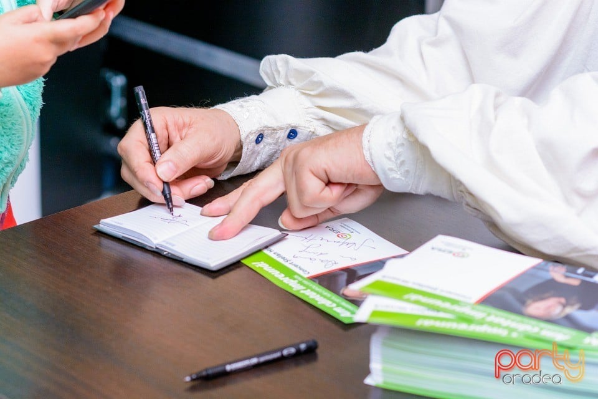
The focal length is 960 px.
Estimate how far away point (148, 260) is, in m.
0.90
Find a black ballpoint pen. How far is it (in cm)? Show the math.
Location: (253, 360)
Opposite edges: (185, 380), (317, 343)
Span in pixels = √((317 − 185)² + (380 − 343)²) = 137 px
Physical span ≈ 10.8 cm
Depth = focal length × physical span / span in pixels = 960 × 10.8 / 137 = 75.7 cm
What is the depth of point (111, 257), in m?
0.90
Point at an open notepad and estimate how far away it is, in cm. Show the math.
Location: (185, 235)
Opposite edges: (96, 224), (281, 237)
Span in pixels = √((281 − 96)² + (237 − 224)²) = 185 px
Physical span ≈ 18.0 cm
Depth = focal length × physical span / span in pixels = 960 × 18.0 / 185 = 93.4 cm
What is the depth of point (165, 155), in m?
1.03
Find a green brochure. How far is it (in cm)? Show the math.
Location: (325, 264)
Opposite edges: (243, 262), (406, 252)
Span in pixels = √((406 − 243)² + (262 − 252)²) = 163 px
Physical span ≈ 15.3 cm
Depth = focal length × physical span / span in pixels = 960 × 15.3 / 163 = 90.1 cm
